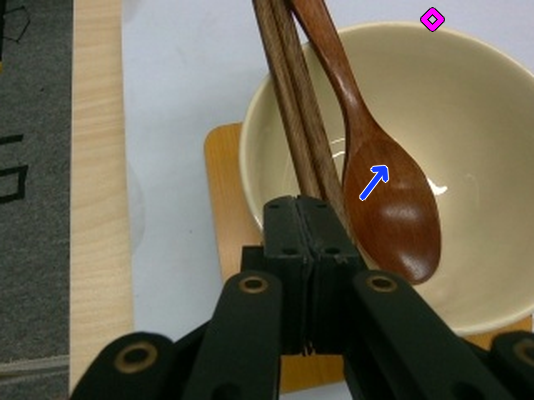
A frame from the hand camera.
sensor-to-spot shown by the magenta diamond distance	24.1 centimeters.
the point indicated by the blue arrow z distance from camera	14.8 centimeters.
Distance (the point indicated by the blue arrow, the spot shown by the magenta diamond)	15.6 centimeters.
